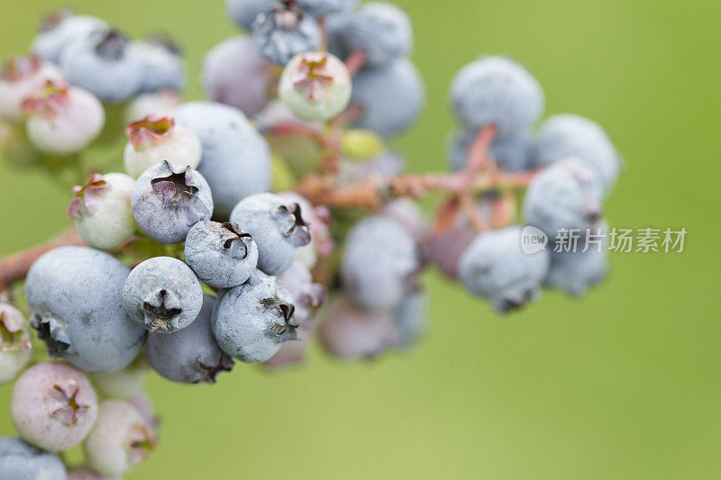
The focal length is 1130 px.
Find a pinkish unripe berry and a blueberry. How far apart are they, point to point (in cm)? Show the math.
Pinkish unripe berry: pixel (53, 406), depth ≈ 13.7 cm
Blueberry: pixel (83, 309), depth ≈ 13.1 cm
Difference across the image ≈ 1.3 cm
Depth difference = 13.7 − 13.1 = 0.6 cm
Straight-line distance = √(difference across the image² + depth difference²) = √(1.3² + 0.6²) = 1.4 cm
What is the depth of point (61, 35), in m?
0.173
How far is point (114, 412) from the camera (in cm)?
14.7
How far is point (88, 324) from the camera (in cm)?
13.2
